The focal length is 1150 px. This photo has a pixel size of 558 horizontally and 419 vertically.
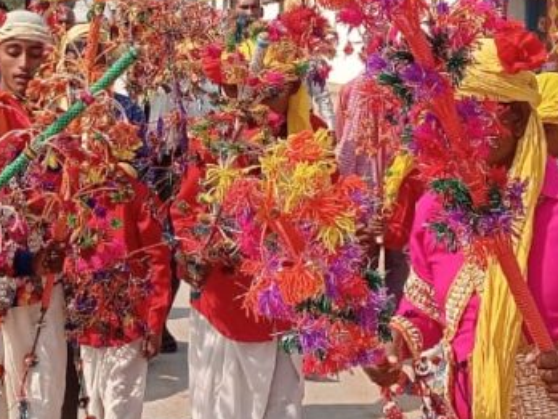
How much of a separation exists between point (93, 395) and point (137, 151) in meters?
1.11

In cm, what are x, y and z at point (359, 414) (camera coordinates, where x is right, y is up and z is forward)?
(43, -110, 638)

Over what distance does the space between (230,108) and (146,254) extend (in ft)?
2.57

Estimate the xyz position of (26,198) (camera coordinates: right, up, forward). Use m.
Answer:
(-0.82, 0.04, 3.70)

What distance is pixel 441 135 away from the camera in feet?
8.53

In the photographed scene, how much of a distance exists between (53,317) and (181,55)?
110 cm

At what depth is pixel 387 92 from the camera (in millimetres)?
2571

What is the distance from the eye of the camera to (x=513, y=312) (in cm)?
275

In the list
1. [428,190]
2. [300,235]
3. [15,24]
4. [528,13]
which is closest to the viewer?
[428,190]

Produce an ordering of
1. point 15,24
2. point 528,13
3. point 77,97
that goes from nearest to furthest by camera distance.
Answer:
point 77,97 < point 15,24 < point 528,13

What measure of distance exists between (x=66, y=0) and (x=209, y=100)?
1.22m

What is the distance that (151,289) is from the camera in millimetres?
4495

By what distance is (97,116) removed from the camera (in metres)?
3.96

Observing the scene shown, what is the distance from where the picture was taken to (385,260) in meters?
7.43

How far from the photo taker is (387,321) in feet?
10.7

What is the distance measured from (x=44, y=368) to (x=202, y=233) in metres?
0.81

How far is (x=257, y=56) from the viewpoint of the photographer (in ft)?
13.5

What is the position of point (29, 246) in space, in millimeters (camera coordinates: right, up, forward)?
(-880, -129, 4023)

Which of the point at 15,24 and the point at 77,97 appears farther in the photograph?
the point at 15,24

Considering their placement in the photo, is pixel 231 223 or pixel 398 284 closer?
pixel 231 223

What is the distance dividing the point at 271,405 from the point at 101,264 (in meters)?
0.84

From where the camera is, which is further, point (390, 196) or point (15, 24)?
point (15, 24)

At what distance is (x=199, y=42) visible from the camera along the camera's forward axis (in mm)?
4444
